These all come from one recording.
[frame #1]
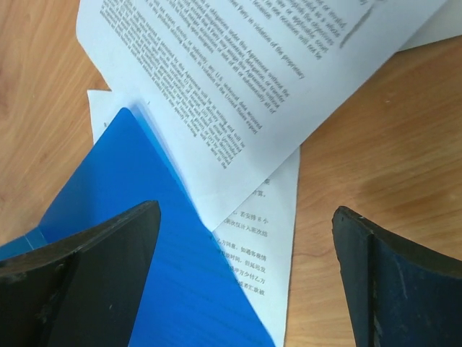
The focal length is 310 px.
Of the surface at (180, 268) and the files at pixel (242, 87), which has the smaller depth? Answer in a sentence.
It looks like the files at pixel (242, 87) is nearer.
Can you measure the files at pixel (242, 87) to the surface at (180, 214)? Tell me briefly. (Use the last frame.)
~4.4 inches
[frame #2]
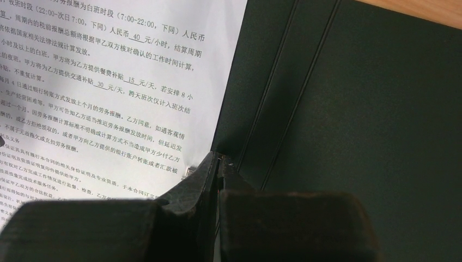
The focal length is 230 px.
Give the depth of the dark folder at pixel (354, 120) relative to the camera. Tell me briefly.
Close to 5.2 inches.
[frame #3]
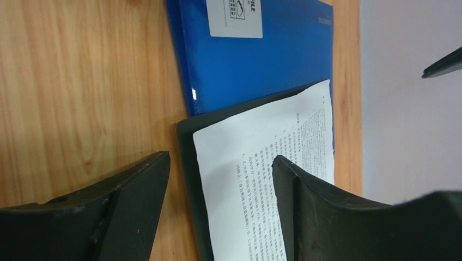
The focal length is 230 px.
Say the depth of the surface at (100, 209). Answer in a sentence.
I'd say 2.8 inches.
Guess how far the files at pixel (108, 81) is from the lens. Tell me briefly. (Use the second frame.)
Maybe 5.9 inches.
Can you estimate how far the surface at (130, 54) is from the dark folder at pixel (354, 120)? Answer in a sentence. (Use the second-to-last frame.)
I get 5.4 inches.
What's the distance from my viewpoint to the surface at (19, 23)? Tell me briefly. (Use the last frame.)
Approximately 3.9 inches.
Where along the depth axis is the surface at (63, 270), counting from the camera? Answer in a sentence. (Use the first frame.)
The depth is 3.2 inches.
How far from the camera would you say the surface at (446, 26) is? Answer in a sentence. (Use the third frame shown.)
I'd say 18.7 inches.
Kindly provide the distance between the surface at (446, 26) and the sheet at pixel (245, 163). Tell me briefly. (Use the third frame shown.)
Looks like 22.1 inches.
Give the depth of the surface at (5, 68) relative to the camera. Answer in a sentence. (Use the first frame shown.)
It's 15.0 inches away.
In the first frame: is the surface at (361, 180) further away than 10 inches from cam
No.
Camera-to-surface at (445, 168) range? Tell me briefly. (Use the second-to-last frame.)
Roughly 5.2 inches from the viewpoint.
